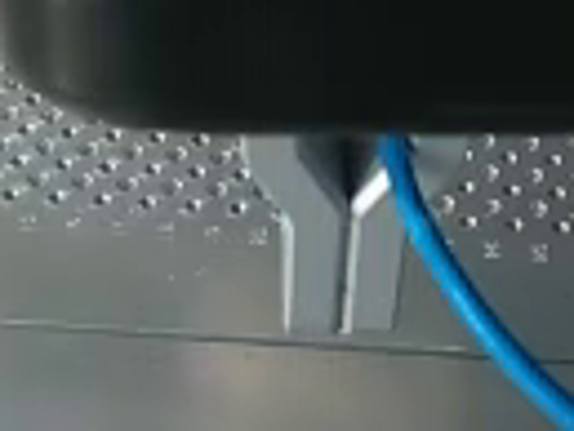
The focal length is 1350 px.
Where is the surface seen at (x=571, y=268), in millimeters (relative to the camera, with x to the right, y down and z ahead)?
(120, 23, 572)

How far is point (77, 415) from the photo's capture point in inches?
20.18

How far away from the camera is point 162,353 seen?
533 mm

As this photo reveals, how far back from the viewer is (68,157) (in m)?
0.602

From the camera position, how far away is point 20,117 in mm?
616

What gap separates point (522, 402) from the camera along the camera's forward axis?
52.8 centimetres

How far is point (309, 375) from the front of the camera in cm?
53.0

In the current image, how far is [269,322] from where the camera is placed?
0.546 metres

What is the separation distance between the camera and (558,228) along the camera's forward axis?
58.8 centimetres

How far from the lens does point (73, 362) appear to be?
52.9cm
